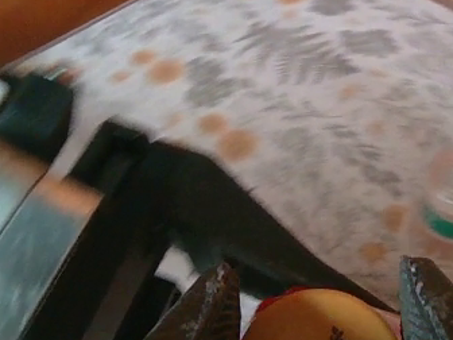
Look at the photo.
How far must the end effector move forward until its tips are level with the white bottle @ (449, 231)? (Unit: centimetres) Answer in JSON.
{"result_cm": 17.6}

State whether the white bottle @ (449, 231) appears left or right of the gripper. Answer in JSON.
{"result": "right"}

